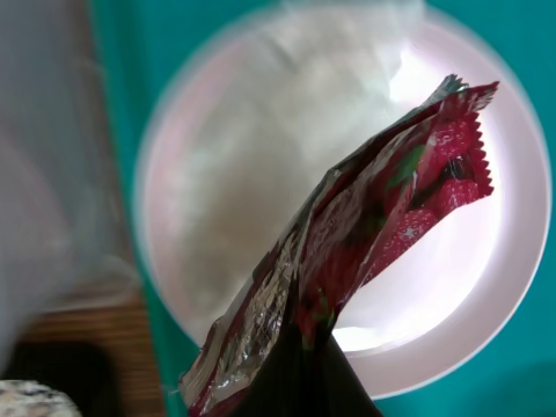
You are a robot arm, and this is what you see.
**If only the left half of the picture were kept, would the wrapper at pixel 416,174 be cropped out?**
yes

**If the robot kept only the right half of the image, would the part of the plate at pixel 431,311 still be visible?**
yes

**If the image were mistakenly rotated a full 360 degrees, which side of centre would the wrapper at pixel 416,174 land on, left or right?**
right

